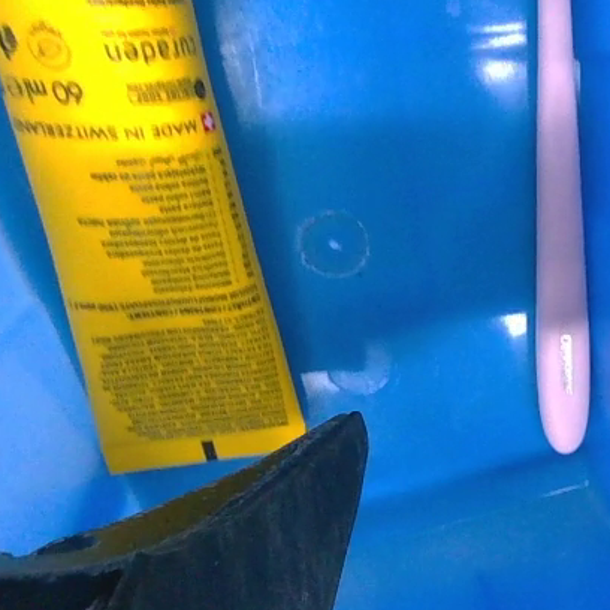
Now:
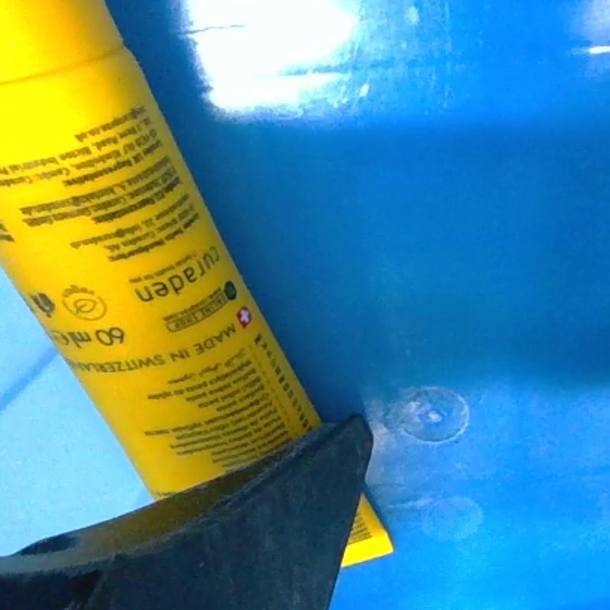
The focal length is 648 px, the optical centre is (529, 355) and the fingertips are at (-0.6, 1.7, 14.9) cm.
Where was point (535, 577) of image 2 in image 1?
[450, 437]
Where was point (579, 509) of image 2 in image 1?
[485, 355]
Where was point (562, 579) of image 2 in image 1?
[477, 438]
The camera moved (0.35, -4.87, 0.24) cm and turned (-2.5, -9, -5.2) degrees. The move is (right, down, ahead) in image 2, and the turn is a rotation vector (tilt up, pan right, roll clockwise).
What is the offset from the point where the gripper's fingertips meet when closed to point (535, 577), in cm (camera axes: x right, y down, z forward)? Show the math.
In image 1: (450, 437)
Lens distortion: small
Without the rotation = (450, 437) rotated by (2.5, 9, 5.2) degrees = (546, 405)
Parallax in y = 405 - 577 = -172 px
Pixels from centre = 405 - 355 = 50 px
Depth = (focal length × move down - pixels from centre × move ahead) / parallax = (648 × (-4.87) - 50 × 0.24) / (-172) = (-3155.76 - 12) / (-172) = -3167.76 / (-172) = 18.4 cm
Right of the camera = (x - centre x) × depth / focal length = (535 - 529) × 18.4 / 648 = 0.2 cm
Down from the camera = (y - centre y) × depth / focal length = (577 - 355) × 18.4 / 648 = 6.3 cm
Offset = (right, down, depth) - fingertips = (0.2, 6.3, 18.4) - (-0.6, 1.7, 14.9) = (0.8, 4.6, 3.5) cm
Between the fingers? no
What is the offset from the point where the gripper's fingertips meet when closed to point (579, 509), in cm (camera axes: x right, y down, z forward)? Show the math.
In image 1: (485, 355)
Lens distortion: small
Without the rotation = (485, 355) rotated by (2.5, 9, 5.2) degrees = (588, 327)
Parallax in y = 327 - 509 = -182 px
Pixels from centre = 327 - 355 = -28 px
Depth = (focal length × move down - pixels from centre × move ahead) / parallax = (648 × (-4.87) - (-28) × 0.24) / (-182) = (-3155.76 - (-6.72)) / (-182) = -3149.04 / (-182) = 17.3 cm
Right of the camera = (x - centre x) × depth / focal length = (579 - 529) × 17.3 / 648 = 1.3 cm
Down from the camera = (y - centre y) × depth / focal length = (509 - 355) × 17.3 / 648 = 4.1 cm
Offset = (right, down, depth) - fingertips = (1.3, 4.1, 17.3) - (-0.6, 1.7, 14.9) = (1.9, 2.4, 2.4) cm
Between the fingers? no
